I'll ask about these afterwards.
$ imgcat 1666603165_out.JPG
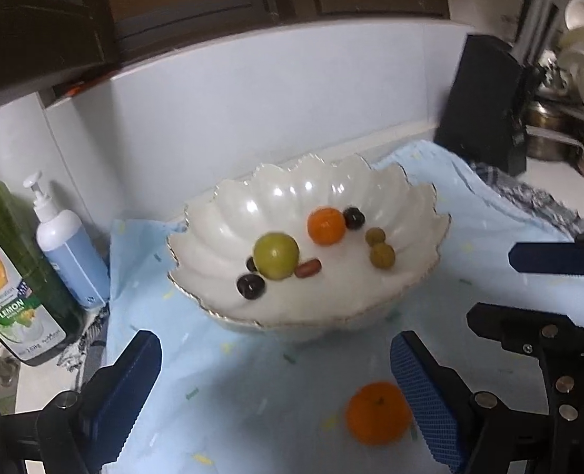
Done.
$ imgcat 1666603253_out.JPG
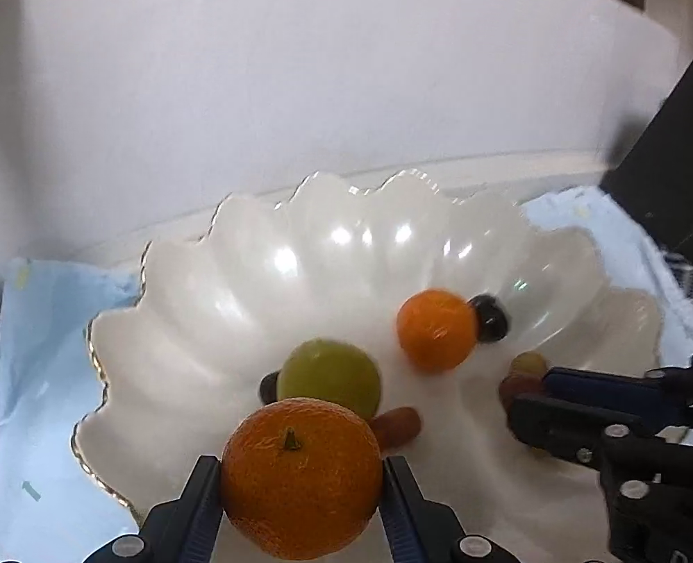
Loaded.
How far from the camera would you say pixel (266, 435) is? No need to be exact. 101 millimeters
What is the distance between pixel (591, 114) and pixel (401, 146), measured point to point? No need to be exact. 250 millimeters
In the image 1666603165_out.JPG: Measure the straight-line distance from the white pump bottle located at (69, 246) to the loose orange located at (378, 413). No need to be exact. 336 millimeters
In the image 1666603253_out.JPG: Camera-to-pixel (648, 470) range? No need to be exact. 81 millimeters
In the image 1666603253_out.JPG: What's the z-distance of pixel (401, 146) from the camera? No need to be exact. 317 millimeters
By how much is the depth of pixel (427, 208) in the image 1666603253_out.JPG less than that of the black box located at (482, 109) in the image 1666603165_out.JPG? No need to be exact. 132 millimeters
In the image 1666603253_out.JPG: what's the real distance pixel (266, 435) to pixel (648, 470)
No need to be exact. 101 millimeters
